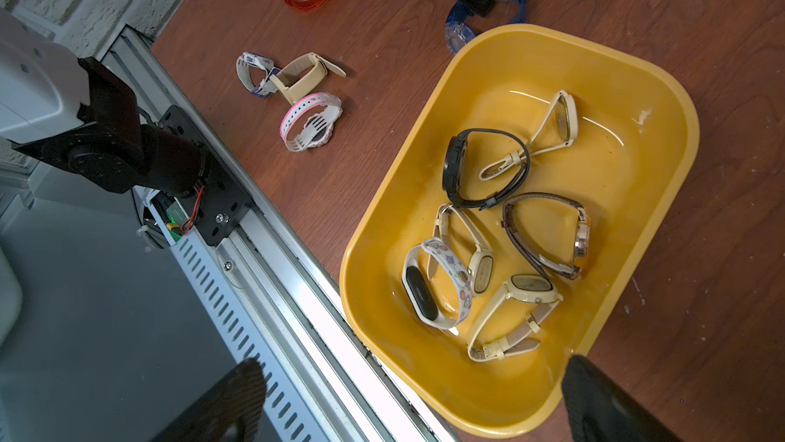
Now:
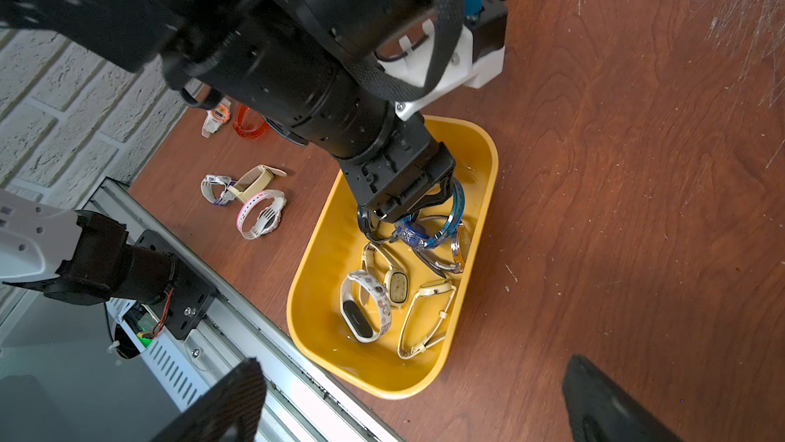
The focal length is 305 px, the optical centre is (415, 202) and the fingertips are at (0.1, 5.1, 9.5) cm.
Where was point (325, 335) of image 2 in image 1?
[377, 300]
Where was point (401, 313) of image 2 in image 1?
[477, 303]
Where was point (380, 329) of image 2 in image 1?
[452, 317]
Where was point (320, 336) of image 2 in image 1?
[371, 301]
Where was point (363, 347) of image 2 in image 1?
[424, 330]
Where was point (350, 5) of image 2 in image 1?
out of view
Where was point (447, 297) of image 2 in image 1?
[547, 306]
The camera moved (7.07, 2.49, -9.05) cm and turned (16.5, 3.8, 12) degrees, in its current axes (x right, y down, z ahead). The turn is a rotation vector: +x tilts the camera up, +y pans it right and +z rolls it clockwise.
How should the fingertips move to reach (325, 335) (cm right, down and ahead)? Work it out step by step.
In image 1: (377, 300)
Lens distortion: small
Without the rotation = (377, 300) rotated by (-16.5, -3.8, -12) degrees = (384, 421)
Shift in y = 421 - 335 = 86 px
Pixels from centre = 421 - 202 = 219 px
Depth = (focal length · move down - pixels from centre · move ahead) / shift = (305 · 2.49 - 219 · (-9.05)) / 86 = (759.45 - (-1981.95)) / 86 = 2741.4 / 86 = 31.9 cm
Right of the camera ≈ -9.4 cm
Down from the camera ≈ 12.9 cm
From the fingertips = (right, down, depth) - fingertips = (-9.4, 12.9, 31.9) - (0.1, 5.1, 9.5) = (-9.5, 7.8, 22.4) cm
Between the fingers? no
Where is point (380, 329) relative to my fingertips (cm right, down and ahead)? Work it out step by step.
In image 1: (452, 317)
Lens distortion: small
Without the rotation = (452, 317) rotated by (-16.5, -3.8, -12) degrees = (473, 420)
Shift in x = 473 - 380 = 93 px
Pixels from centre = 473 - 415 = 58 px
Depth = (focal length · move right - pixels from centre · move ahead) / shift = (305 · 7.07 - 58 · (-9.05)) / 93 = (2156.35 - (-524.9)) / 93 = 2681.25 / 93 = 28.8 cm
Right of the camera ≈ -3.3 cm
Down from the camera ≈ 11.1 cm
From the fingertips = (right, down, depth) - fingertips = (-3.3, 11.1, 28.8) - (0.1, 5.1, 9.5) = (-3.4, 6.0, 19.3) cm
Between the fingers? no
